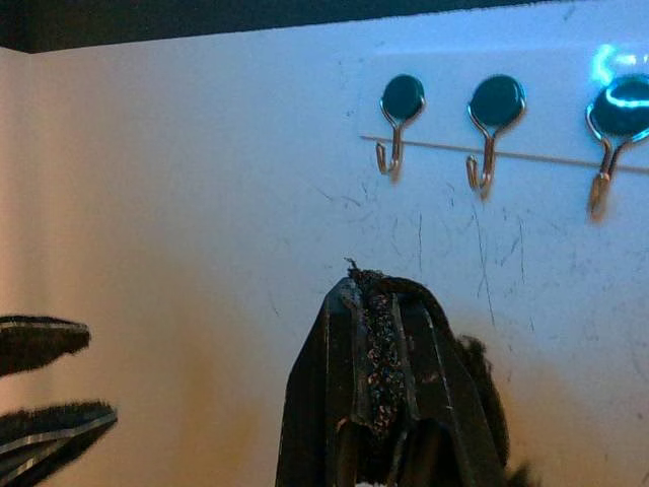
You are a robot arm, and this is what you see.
(1) between the spot at pixel (x=365, y=186) and the spot at pixel (x=551, y=339) which is further from camera
Solution: the spot at pixel (x=365, y=186)
(2) How far apart, point to point, are the spot at pixel (x=344, y=395) and the spot at pixel (x=487, y=154)? Give it in centimetres.
Solution: ~13.3 centimeters
(3) Find the distance between the spot at pixel (x=316, y=381) and the camera. Give it in centimetres.
Solution: ~7.3 centimeters
(4) Identify whichever of the spot at pixel (x=344, y=395) and the spot at pixel (x=505, y=290) lies farther from the camera.
Solution: the spot at pixel (x=505, y=290)
(5) Distance of the spot at pixel (x=391, y=386) from the lens? Give it in centimetres.
Solution: ~7.4 centimeters
(6) The spot at pixel (x=487, y=154) is how far from the camera? Give it in centimetres.
Solution: ~16.9 centimeters
